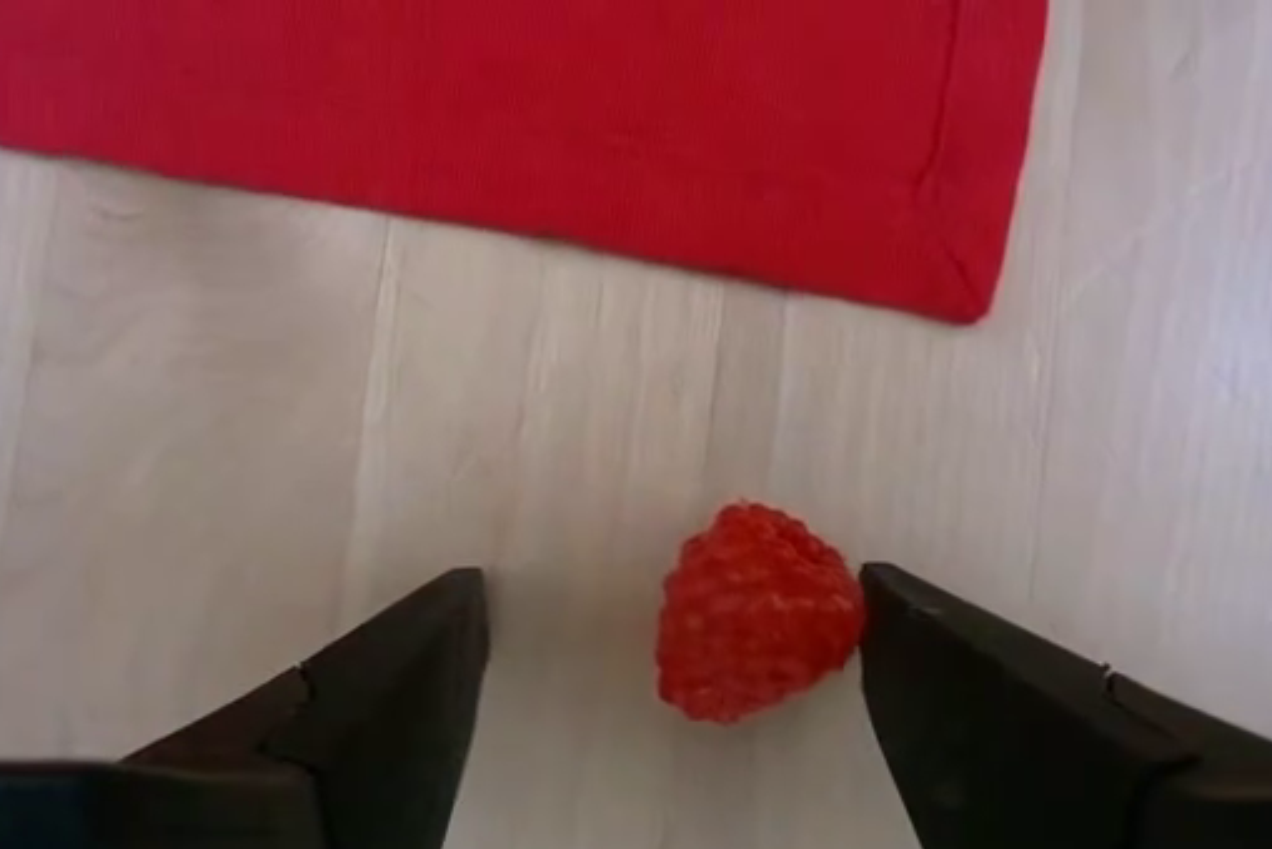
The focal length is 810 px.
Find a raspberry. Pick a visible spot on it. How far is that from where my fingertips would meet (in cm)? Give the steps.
Where the fingertips would meet: pixel (646, 602), depth ≈ 11.0 cm
Raspberry: pixel (759, 617), depth ≈ 8.9 cm
Forward = object depth - fingertip depth = 8.9 - 11.0 = -2.1 cm
Right of the fingertips ≈ 1.1 cm
Down from the fingertips ≈ -0.2 cm
Distance = √(forward² + right² + down²) = √((-2.1)² + 1.1² + (-0.2)²) = 2.4 cm
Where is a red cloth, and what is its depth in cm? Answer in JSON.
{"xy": [777, 138], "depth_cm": 10.4}
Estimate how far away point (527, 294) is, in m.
0.103
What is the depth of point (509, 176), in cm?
10.3
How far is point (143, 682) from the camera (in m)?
0.101
